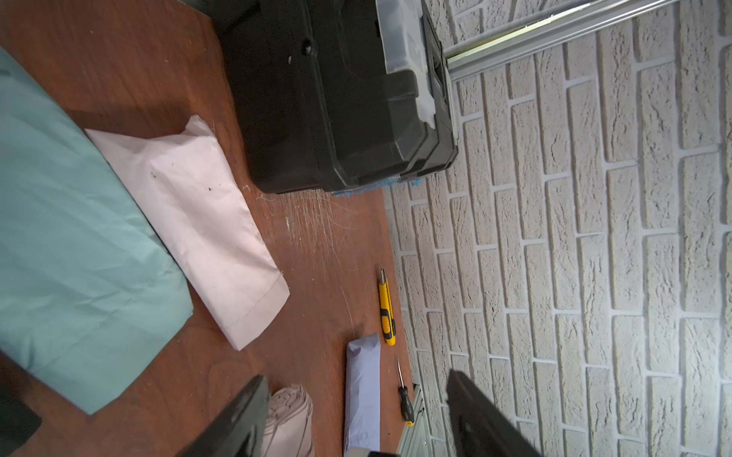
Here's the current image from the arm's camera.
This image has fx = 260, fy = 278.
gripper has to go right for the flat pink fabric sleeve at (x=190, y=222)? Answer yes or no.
no
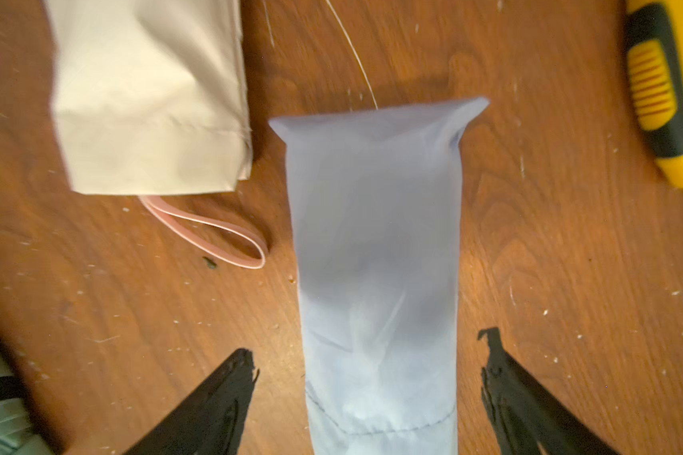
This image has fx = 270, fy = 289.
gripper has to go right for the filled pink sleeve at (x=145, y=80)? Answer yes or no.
no
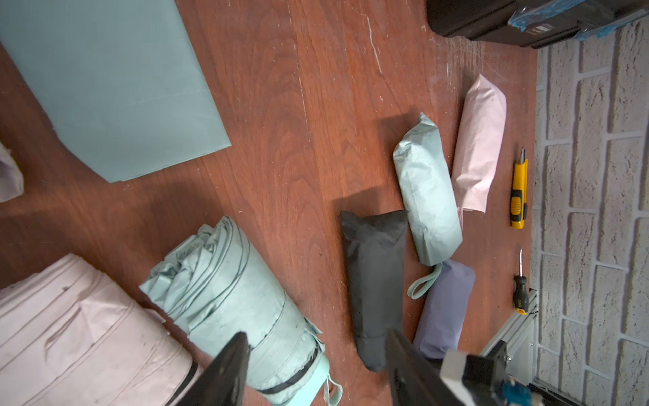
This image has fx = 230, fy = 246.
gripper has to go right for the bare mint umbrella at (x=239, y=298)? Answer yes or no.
no
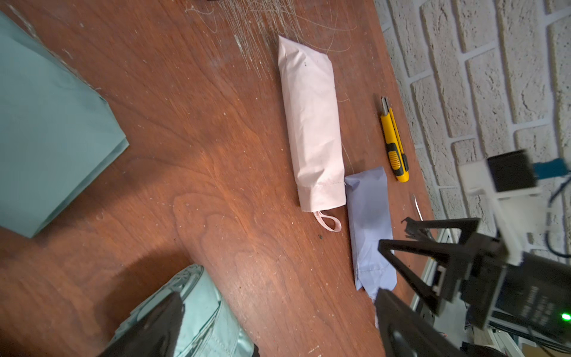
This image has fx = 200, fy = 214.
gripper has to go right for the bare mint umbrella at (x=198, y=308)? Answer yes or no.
no
